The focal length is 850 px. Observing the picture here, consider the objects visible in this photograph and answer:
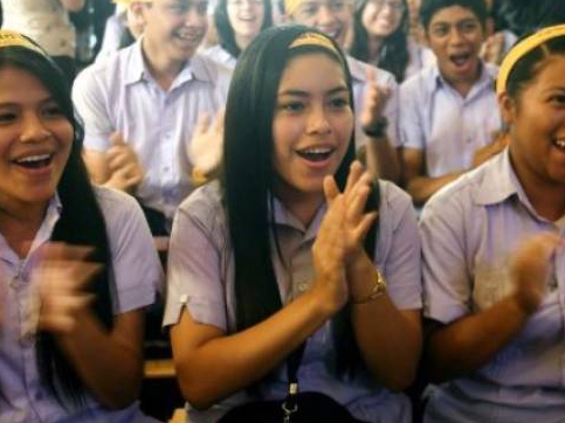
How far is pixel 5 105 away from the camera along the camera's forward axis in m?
1.51

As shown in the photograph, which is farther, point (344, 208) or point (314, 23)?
point (314, 23)

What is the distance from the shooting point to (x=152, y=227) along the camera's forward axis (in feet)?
8.74

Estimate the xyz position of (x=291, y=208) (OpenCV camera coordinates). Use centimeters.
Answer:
(2, -1, 168)

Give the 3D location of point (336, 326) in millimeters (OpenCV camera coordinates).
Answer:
(100, 215, 1593)

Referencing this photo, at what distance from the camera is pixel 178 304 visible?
1559mm

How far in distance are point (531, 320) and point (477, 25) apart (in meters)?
1.75

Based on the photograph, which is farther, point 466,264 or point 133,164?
point 133,164

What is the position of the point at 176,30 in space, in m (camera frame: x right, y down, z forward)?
(-0.38, -0.64, 3.01)

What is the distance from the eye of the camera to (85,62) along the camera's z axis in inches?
229

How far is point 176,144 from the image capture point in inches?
111

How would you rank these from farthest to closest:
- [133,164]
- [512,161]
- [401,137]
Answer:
[401,137] > [133,164] > [512,161]

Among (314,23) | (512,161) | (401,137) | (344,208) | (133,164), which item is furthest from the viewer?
(314,23)

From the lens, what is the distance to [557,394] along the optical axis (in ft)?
5.29

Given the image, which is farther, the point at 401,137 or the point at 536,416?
the point at 401,137

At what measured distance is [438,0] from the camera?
310 cm

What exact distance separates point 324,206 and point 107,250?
1.40ft

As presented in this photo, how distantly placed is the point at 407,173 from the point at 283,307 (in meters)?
1.59

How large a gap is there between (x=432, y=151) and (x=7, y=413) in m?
1.89

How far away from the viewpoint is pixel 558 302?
5.25ft

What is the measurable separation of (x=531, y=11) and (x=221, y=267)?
3783mm

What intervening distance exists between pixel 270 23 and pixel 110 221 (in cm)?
259

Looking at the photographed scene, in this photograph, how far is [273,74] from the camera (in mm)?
1604
